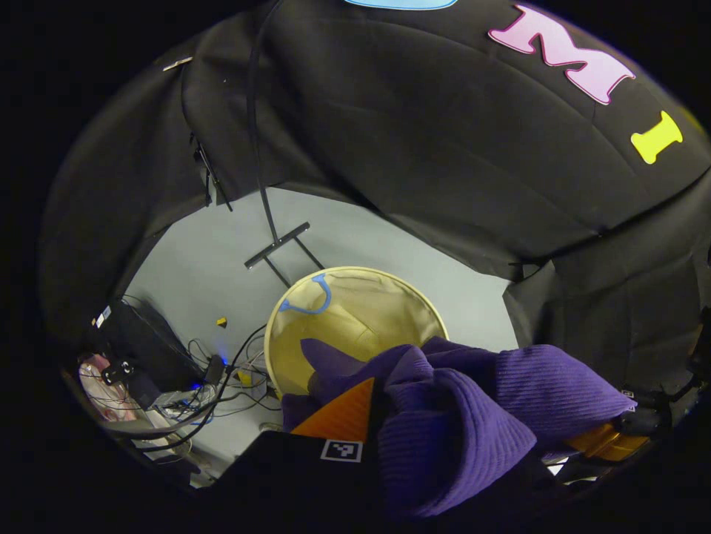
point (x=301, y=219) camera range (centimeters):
87.8
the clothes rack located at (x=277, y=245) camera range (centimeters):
81.6
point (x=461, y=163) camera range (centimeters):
56.1
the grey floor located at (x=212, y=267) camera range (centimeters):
78.1
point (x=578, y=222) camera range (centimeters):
47.7
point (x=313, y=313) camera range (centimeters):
47.1
